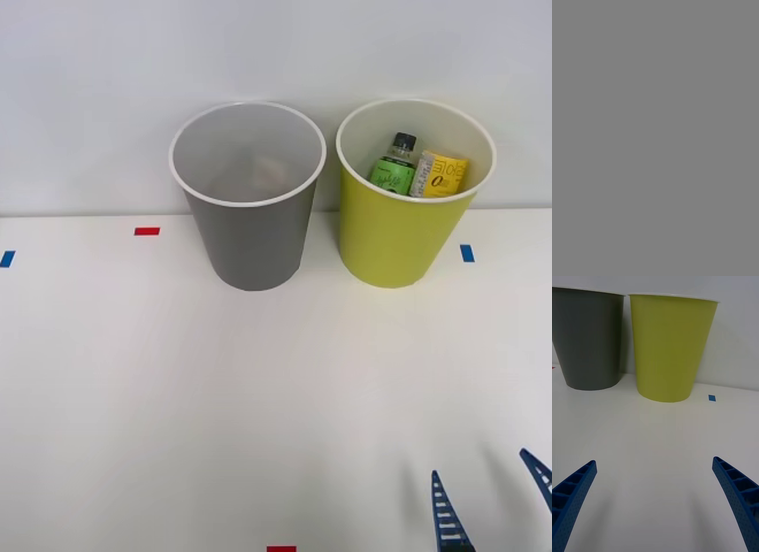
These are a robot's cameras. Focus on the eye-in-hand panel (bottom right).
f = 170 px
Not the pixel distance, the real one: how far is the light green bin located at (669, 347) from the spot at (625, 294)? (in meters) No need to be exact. 0.26 meters
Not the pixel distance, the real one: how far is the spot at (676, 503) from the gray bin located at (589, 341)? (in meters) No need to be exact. 0.38 meters
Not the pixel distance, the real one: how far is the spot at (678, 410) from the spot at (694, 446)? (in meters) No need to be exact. 0.12 meters
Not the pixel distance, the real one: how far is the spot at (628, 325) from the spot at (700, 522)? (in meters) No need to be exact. 0.53 meters
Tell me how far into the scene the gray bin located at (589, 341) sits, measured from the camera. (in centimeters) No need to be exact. 39 centimeters
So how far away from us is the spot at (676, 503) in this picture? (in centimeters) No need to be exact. 22 centimeters
